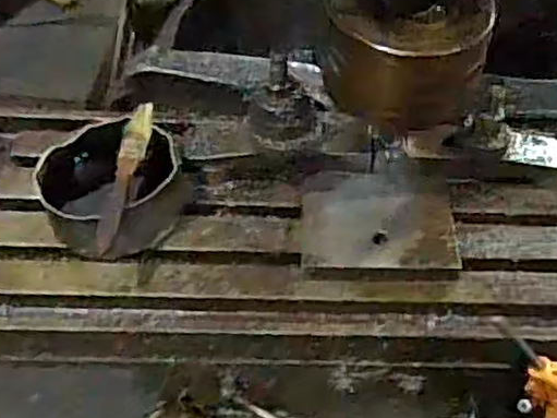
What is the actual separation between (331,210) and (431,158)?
0.370 ft

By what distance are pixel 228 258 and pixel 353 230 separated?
0.344ft

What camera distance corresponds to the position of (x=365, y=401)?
2.289 feet

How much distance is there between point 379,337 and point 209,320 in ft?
0.441

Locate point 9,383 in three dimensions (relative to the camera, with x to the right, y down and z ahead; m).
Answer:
(-0.529, 0.342, 1.499)

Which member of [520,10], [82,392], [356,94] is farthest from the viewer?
[82,392]

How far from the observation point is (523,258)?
594mm

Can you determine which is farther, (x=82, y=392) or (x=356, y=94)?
(x=82, y=392)

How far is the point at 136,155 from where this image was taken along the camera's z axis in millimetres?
588

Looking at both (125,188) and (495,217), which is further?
(495,217)

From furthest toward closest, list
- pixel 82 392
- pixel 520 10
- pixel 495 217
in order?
pixel 82 392 → pixel 520 10 → pixel 495 217

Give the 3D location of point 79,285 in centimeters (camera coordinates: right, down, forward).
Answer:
(-15.9, 6.0, 59.7)

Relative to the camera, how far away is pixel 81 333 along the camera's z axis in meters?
0.582

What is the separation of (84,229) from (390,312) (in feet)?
0.853

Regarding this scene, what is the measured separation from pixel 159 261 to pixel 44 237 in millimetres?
109

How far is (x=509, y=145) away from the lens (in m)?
0.618

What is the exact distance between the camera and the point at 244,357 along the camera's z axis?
0.579m

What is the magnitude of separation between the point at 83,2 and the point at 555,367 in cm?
138.3

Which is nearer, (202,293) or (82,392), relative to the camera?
(202,293)

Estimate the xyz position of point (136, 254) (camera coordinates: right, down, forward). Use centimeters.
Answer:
(-11.3, 3.6, 59.6)

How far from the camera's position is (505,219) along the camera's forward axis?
24.88 inches

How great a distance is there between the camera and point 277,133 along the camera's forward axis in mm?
601

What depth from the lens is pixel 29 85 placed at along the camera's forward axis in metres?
1.629
